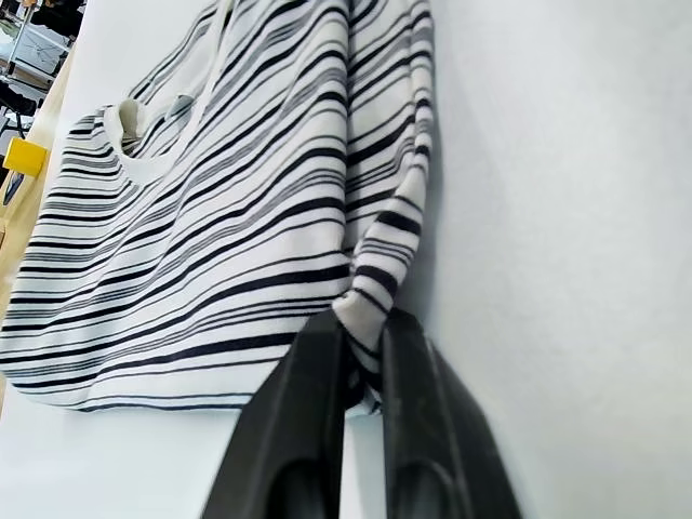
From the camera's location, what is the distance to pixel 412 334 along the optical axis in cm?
7.2

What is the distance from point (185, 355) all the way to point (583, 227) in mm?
136

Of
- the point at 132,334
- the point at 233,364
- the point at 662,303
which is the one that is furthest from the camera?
the point at 132,334

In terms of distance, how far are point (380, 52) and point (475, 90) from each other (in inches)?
1.35

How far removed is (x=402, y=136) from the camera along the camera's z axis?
9.7cm

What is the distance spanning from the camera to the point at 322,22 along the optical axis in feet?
0.387

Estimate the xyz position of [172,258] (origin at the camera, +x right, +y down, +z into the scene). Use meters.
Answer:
(-0.090, -0.011, 0.162)

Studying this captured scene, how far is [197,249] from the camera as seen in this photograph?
0.149 m

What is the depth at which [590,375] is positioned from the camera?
0.076 meters

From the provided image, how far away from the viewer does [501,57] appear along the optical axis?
0.316ft

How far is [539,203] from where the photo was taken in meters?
0.083

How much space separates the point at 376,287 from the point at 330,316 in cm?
1.3

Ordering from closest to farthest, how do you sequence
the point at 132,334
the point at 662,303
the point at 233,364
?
the point at 662,303
the point at 233,364
the point at 132,334

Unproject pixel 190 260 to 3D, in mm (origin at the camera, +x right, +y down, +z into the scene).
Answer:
(-74, -10, 150)

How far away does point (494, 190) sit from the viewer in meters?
0.089

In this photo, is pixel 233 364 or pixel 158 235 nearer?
pixel 233 364

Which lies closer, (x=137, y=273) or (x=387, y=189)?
(x=387, y=189)

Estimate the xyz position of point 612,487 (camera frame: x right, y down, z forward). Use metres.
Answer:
(0.057, 0.045, 0.071)

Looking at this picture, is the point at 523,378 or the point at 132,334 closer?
the point at 523,378

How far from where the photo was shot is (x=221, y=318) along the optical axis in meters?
0.116

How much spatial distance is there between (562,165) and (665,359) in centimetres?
5.0
